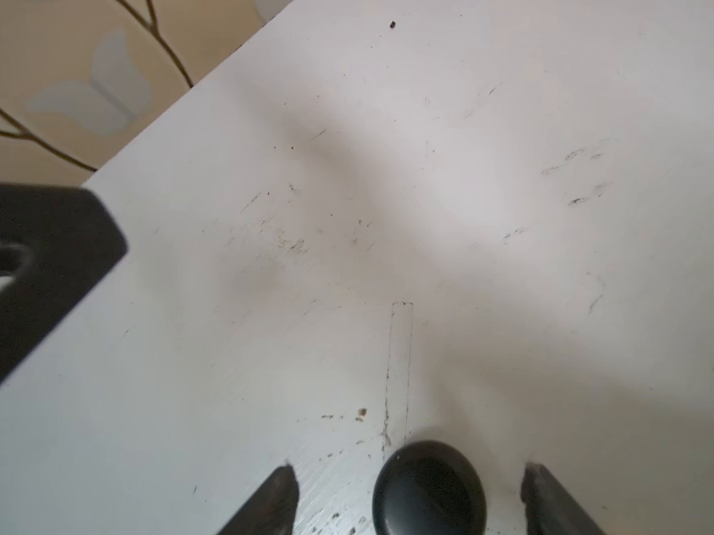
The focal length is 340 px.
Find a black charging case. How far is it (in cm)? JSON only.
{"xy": [429, 509], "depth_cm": 14.0}
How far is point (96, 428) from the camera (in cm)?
20.8
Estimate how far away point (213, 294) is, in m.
0.223
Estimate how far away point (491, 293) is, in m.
0.184
